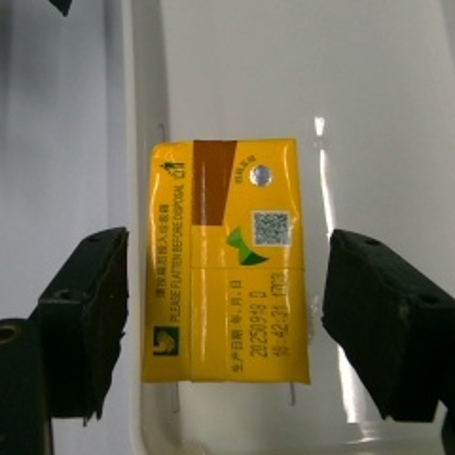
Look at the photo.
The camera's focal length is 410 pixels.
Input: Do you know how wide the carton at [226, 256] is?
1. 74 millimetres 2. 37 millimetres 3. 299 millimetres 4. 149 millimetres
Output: 2. 37 millimetres
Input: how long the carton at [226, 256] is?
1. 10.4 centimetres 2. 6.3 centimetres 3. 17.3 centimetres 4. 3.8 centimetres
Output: 2. 6.3 centimetres
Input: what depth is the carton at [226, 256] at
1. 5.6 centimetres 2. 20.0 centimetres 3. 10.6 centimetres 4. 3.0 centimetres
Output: 3. 10.6 centimetres
